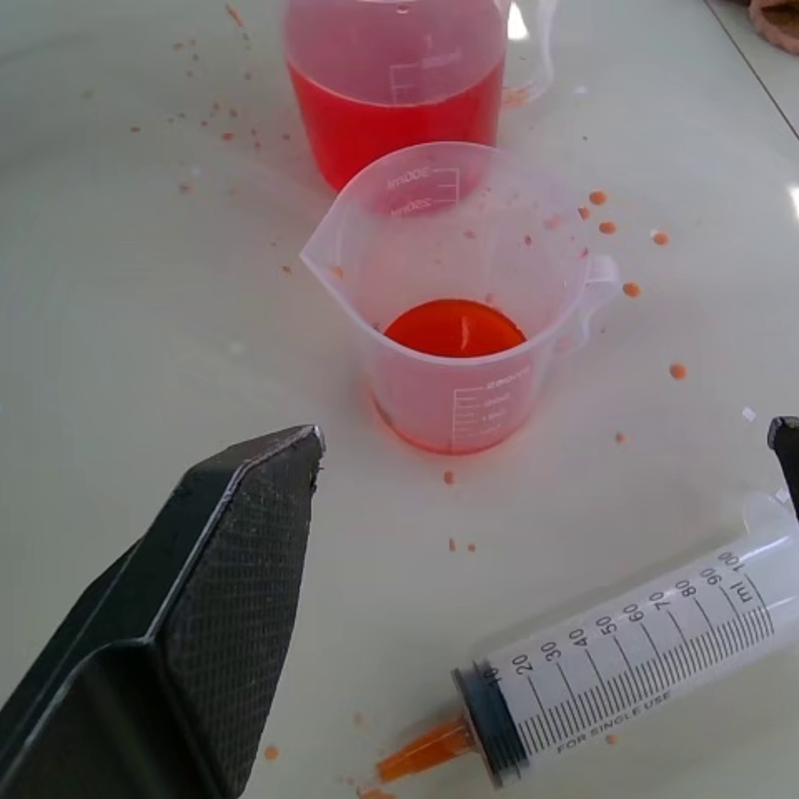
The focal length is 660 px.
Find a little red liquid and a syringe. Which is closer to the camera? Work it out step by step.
Little red liquid: pixel (390, 75), depth ~ 24.4 cm
Syringe: pixel (560, 689), depth ~ 20.0 cm
Comparison: 20.0 < 24.4
Closer to the camera: syringe
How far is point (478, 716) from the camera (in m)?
0.193
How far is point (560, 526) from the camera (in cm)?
24.4
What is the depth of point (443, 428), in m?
0.235
